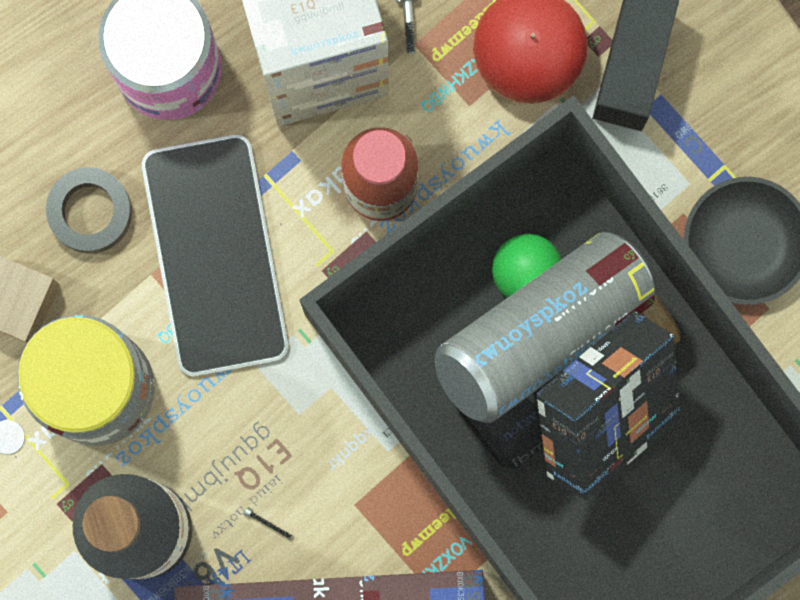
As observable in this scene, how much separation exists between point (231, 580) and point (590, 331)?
0.287m

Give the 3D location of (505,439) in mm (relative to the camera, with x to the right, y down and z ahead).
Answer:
(63, 83, 1930)

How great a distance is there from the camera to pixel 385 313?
6.562 ft

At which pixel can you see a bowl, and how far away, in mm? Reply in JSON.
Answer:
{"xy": [747, 238], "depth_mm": 2003}

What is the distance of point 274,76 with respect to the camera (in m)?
1.820

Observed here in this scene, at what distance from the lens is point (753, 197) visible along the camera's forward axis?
2.002 metres

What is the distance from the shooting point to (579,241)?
78.89 inches

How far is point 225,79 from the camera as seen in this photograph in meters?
2.016

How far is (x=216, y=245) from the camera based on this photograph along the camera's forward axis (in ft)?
6.557

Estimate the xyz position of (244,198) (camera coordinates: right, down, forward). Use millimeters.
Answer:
(-96, -63, 2001)

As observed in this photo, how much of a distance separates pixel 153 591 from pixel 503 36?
40.1cm

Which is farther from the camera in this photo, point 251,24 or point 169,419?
point 169,419

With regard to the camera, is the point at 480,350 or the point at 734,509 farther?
the point at 734,509

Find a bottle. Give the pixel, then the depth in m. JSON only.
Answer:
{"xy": [380, 173], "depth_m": 1.872}

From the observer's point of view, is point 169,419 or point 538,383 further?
point 169,419

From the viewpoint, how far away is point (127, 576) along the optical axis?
1848 mm

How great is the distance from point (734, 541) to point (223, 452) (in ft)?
1.045

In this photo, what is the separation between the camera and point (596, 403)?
1850mm

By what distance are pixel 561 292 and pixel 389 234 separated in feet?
0.348
